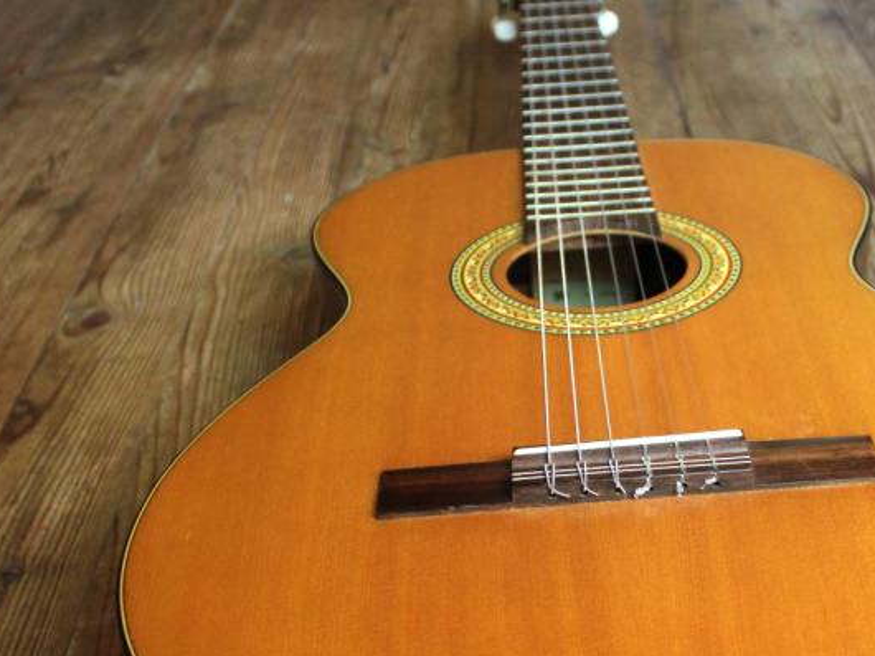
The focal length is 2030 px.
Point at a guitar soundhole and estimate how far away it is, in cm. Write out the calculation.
Pixel: (600, 271)
Edges: (507, 276), (687, 265)
Size in pixels = sqrt((687 - 507)^2 + (276 - 265)^2) = 180 px
Real size: about 8.4 cm
Distance = focal length * real size / size in pixels = 2030 * 8.4 / 180 = 94.7 cm
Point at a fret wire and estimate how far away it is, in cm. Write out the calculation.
Pixel: (590, 212)
Edges: (532, 213), (654, 212)
Size in pixels = sqrt((654 - 532)^2 + (213 - 212)^2) = 122 px
Real size: about 5.7 cm
Distance = focal length * real size / size in pixels = 2030 * 5.7 / 122 = 94.8 cm
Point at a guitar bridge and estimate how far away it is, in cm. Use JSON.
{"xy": [628, 475], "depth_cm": 77.1}
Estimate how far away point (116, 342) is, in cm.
110.9
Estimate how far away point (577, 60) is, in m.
1.087
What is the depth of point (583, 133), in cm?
101.4
